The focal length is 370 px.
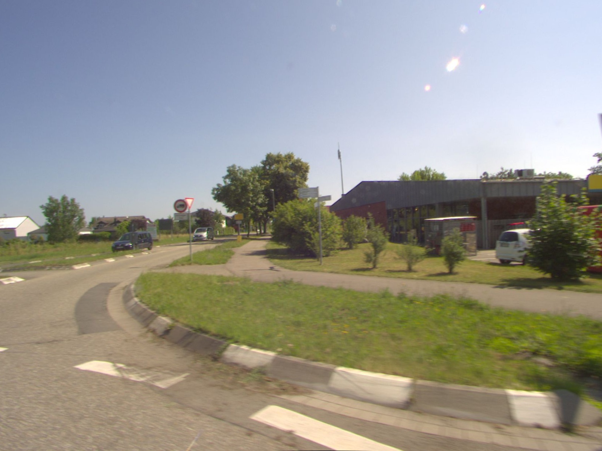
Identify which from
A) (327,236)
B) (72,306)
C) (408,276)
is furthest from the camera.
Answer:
(327,236)

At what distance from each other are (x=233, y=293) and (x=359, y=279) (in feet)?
14.9

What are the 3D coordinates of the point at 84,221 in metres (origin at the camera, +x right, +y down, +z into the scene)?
(-25.38, -0.48, 45.09)

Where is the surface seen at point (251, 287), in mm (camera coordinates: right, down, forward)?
(-1224, 1477, 9239)

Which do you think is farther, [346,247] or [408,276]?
[346,247]

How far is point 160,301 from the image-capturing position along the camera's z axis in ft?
23.6

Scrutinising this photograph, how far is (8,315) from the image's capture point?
279 inches

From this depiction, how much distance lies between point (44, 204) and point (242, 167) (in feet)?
73.9

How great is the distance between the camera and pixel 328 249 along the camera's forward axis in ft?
67.1

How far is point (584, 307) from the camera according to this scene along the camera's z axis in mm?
6474

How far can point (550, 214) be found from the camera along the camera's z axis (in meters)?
9.50

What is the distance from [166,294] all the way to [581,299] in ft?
28.0

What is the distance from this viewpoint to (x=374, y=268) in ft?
46.1

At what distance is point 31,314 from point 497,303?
29.2ft

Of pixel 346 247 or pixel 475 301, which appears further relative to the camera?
pixel 346 247

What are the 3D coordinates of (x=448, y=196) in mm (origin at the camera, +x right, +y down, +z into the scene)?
(11687, -2234, 28593)

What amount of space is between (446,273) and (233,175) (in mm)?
36278

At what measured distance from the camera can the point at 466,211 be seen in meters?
31.0

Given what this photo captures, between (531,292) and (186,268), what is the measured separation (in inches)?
488

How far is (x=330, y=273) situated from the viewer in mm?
13106

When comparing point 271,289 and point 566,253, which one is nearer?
point 271,289

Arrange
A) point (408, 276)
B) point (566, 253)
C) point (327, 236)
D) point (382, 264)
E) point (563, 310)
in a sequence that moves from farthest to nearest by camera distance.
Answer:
point (327, 236) > point (382, 264) > point (408, 276) > point (566, 253) > point (563, 310)

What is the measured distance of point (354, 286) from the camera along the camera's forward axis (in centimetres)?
978
